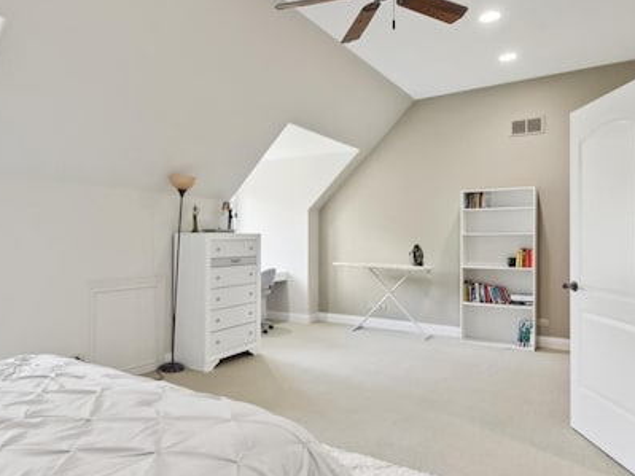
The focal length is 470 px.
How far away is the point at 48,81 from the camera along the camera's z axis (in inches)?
101

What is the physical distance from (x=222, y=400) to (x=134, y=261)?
8.35 ft

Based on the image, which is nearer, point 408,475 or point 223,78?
point 408,475

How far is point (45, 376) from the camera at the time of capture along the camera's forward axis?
5.13 ft

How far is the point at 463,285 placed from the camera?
533 cm

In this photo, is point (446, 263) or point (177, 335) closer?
point (177, 335)

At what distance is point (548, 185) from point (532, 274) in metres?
0.92

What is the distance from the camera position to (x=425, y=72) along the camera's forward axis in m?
4.85

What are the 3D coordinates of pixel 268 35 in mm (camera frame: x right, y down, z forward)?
(-378, -1497, 3414)

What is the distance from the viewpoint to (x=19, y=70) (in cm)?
239

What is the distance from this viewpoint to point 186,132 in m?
3.65

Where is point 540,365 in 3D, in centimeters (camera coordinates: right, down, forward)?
(192, 112, 442)

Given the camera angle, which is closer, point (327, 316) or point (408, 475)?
point (408, 475)

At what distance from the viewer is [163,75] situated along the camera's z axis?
10.1ft

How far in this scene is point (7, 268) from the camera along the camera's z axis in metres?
2.80

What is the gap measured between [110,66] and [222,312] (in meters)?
2.20

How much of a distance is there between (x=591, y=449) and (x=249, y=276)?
9.07ft

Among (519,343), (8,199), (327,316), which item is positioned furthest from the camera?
(327,316)

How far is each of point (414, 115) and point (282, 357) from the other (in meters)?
3.29

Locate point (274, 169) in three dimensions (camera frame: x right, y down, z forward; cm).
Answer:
(-61, -93, 627)

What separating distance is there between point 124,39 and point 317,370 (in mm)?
2931

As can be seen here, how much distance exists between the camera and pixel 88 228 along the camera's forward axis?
131 inches

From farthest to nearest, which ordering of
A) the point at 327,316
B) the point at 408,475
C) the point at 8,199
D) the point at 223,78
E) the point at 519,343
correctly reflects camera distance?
the point at 327,316
the point at 519,343
the point at 223,78
the point at 8,199
the point at 408,475
